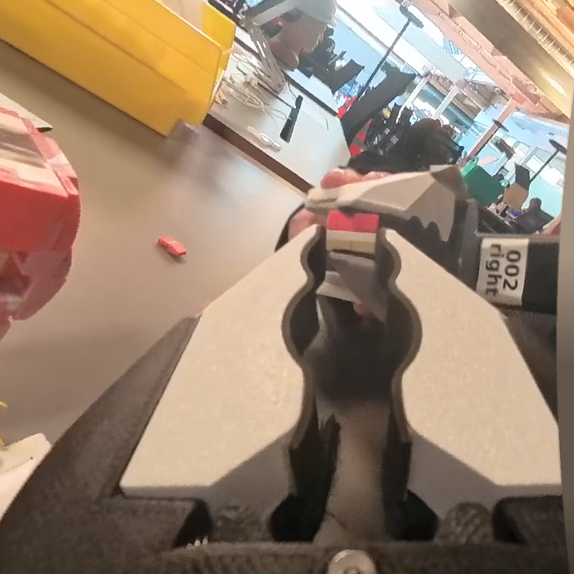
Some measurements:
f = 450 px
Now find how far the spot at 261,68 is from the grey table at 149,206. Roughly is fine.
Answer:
1.17 meters.
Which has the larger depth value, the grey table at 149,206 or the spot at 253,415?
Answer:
The grey table at 149,206.
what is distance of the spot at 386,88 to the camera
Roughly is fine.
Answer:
2.05 meters.
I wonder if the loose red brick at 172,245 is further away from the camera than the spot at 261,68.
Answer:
Nope.
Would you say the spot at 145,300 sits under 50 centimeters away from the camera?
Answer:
Yep.
